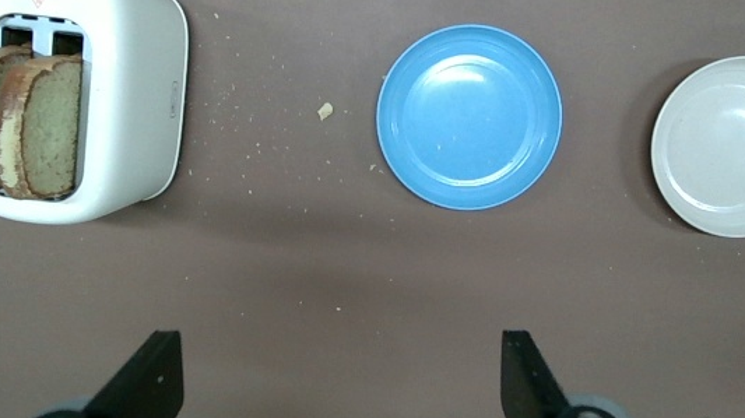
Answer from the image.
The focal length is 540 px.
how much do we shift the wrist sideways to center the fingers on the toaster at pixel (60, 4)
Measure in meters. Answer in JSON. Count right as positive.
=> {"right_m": -0.246}
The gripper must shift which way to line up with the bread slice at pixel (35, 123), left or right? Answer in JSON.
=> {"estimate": "left"}
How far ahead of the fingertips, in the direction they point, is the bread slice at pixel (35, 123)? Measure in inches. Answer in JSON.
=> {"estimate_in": 9.1}
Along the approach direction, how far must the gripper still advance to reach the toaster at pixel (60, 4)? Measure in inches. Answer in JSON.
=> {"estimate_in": 11.1}
